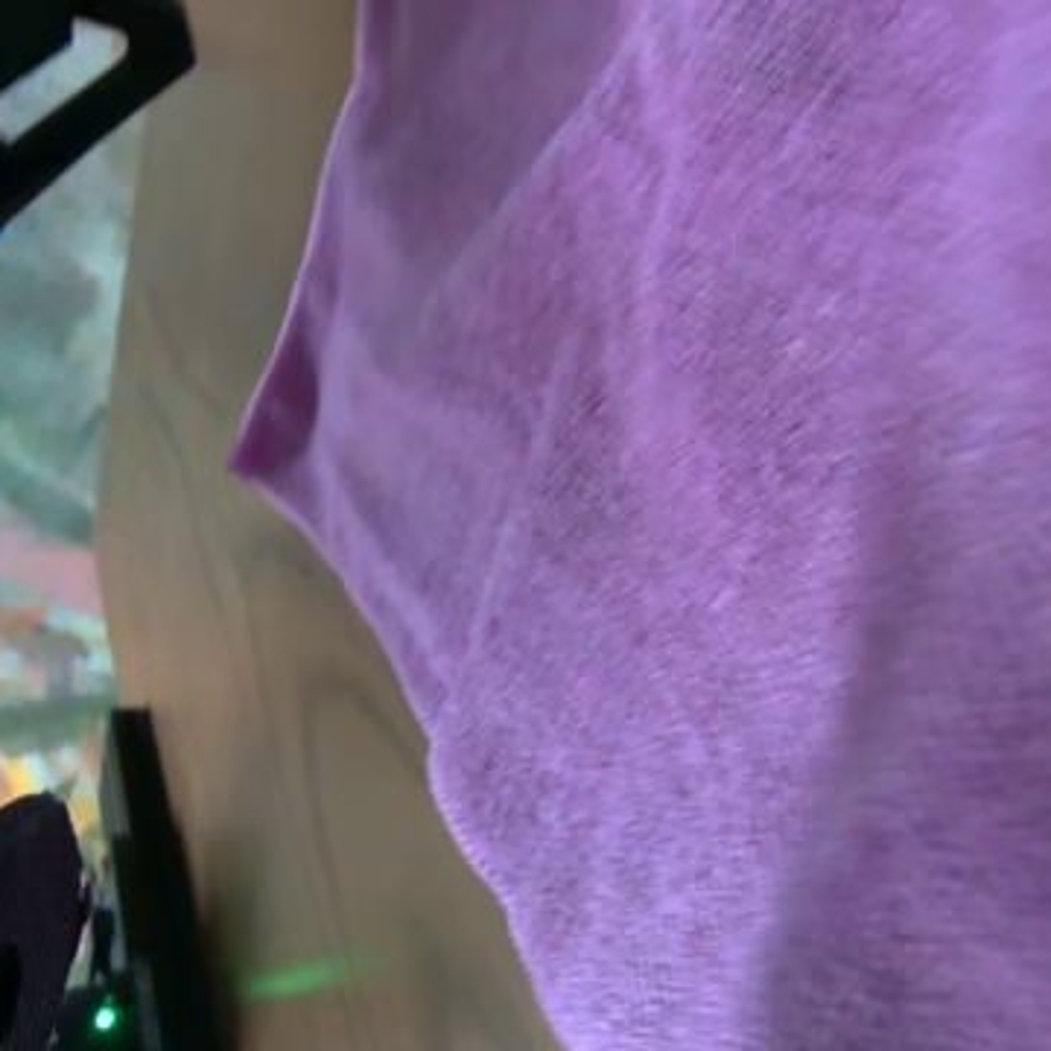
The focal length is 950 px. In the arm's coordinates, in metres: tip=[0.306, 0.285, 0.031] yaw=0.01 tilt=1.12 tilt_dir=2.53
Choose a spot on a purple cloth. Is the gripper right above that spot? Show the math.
Purple cloth: pixel (853, 439)
Going straight down, the gripper lands at: (814, 829)
Offset right in the image: about 0.006 m
Offset up in the image: about 0.047 m
Image right, in the arm's axes = (cos(yaw), sin(yaw)) = (cos(0.01), sin(0.01)) = (1.000, 0.010)
Image up, in the arm's axes = (-sin(yaw), cos(yaw)) = (-0.010, 1.000)
Move = offset right * image right + offset up * image up = 0.006 * (1.000, 0.010) + 0.047 * (-0.010, 1.000) = (0.006, 0.047) m
Target = tip + move = (0.306, 0.285) + (0.006, 0.047) = (0.312, 0.332) m
Distance to move = sqrt(0.006^2 + 0.047^2) = 0.047 m
Lined up (within 0.02 m)? 0.047 >= 0.02, so no
